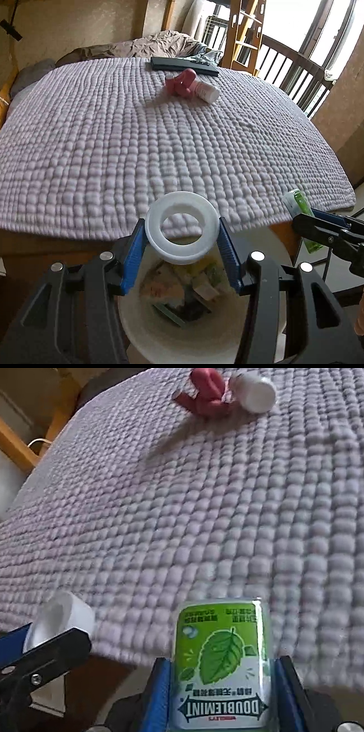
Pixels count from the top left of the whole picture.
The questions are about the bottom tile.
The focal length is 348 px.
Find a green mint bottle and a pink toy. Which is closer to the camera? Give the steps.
Green mint bottle: at (222, 686), depth ≈ 10.6 cm
Pink toy: at (205, 392), depth ≈ 26.0 cm
Comparison: 10.6 < 26.0
Closer: green mint bottle
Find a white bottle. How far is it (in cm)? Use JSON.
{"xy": [255, 389], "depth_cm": 24.2}
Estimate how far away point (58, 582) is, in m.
0.262
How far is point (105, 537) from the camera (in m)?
0.262
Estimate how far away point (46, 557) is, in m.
0.291
